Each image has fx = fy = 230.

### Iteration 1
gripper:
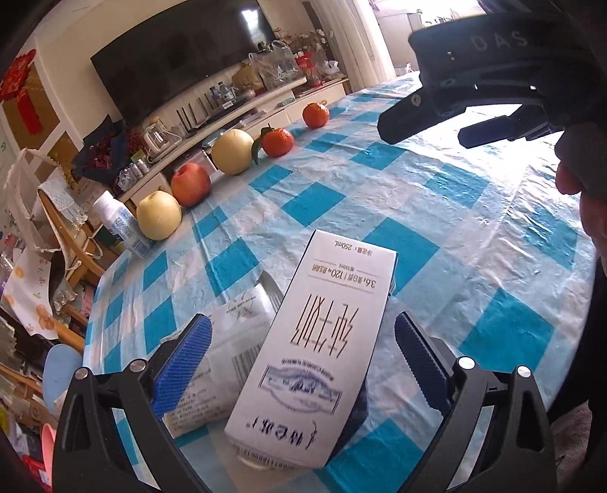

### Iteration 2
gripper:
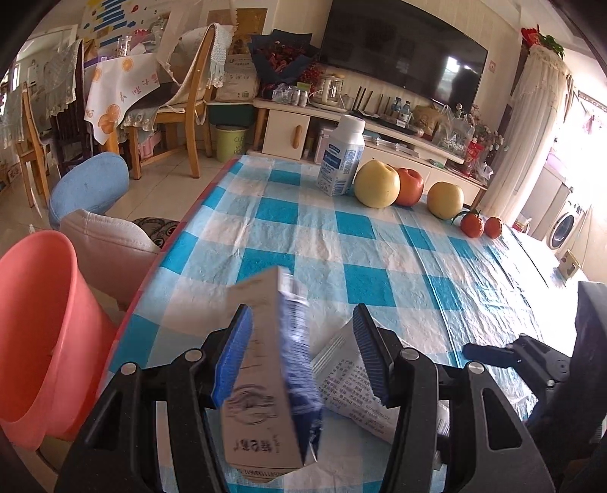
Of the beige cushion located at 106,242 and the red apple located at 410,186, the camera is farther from the red apple.
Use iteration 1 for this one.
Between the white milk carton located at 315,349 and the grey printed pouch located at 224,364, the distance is 70mm.
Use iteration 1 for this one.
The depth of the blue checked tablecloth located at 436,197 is 190mm.
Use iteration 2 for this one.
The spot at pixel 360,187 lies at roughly 361mm from the camera.
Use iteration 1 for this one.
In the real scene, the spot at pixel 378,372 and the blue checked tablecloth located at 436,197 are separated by 161mm, point to point.
